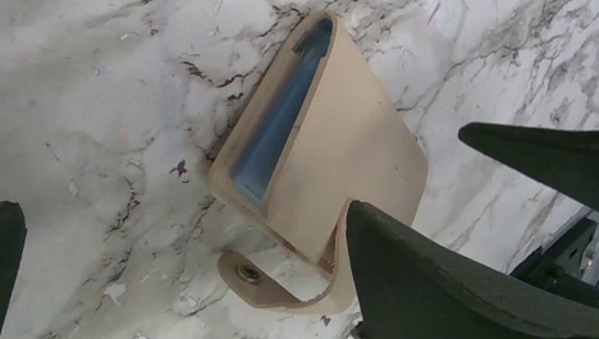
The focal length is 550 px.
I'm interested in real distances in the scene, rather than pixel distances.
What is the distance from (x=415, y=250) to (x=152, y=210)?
0.326 ft

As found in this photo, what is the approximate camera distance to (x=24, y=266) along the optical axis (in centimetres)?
15.3

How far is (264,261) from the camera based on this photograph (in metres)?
0.234

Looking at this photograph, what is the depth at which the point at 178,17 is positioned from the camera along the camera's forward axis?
162mm

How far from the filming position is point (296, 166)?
17.8cm

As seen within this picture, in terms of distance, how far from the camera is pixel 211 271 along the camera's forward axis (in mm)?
212

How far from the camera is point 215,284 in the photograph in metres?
0.216

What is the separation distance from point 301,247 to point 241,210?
0.025 meters

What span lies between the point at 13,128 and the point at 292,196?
0.086 metres

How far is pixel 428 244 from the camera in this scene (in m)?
0.116

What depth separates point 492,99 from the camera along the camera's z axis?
33.2 cm

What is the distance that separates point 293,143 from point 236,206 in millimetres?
34

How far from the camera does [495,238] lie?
41.3 centimetres

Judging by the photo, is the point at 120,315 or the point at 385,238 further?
the point at 120,315

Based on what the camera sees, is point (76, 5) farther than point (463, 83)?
No

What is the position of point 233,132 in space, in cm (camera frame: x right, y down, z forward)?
(-2.3, -1.3, 19.0)

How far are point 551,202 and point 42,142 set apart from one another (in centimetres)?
42.0

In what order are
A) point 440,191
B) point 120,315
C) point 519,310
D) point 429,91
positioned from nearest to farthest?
point 519,310
point 120,315
point 429,91
point 440,191

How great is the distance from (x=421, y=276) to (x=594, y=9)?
36.1 centimetres

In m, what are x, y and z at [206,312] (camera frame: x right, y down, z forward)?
(-0.037, 0.057, 0.219)

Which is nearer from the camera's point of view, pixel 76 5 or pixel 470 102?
pixel 76 5

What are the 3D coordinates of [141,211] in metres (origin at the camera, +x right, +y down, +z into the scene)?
(-0.052, 0.014, 0.177)

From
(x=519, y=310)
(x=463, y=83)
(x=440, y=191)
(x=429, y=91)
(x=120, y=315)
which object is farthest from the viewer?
(x=440, y=191)
